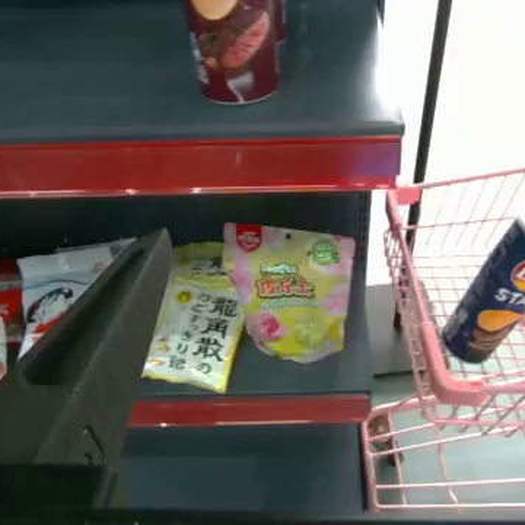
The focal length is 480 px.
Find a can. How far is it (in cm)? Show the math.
Pixel: (232, 24)
Endpoints: (193, 51), (276, 51)
Apparent size = 276 - 193 = 83 px
Actual size ≈ 6.2 cm
Depth = focal length * actual size / apparent size = 480 * 6.2 / 83 = 35.9 cm
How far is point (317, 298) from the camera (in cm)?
61.6
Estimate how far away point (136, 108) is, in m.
0.38
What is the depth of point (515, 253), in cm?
46.5
